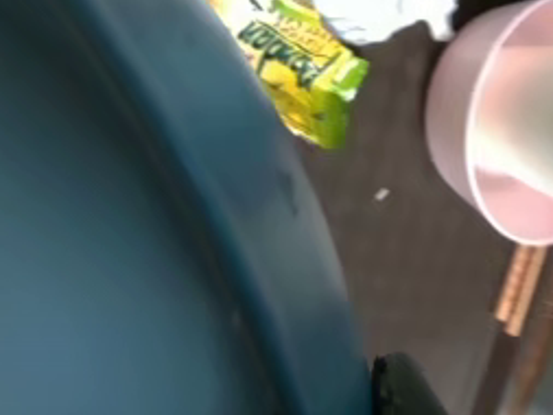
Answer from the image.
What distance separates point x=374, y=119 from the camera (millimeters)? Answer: Looks like 324 mm.
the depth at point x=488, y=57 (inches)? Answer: The camera is 11.4 in from point x=488, y=57.
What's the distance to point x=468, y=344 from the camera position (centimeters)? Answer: I'd say 39.8 cm.
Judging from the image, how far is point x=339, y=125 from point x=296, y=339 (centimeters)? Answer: Estimated: 25.1 cm.
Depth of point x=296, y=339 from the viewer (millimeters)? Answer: The camera is 64 mm from point x=296, y=339.
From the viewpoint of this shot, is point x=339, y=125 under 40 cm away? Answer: Yes
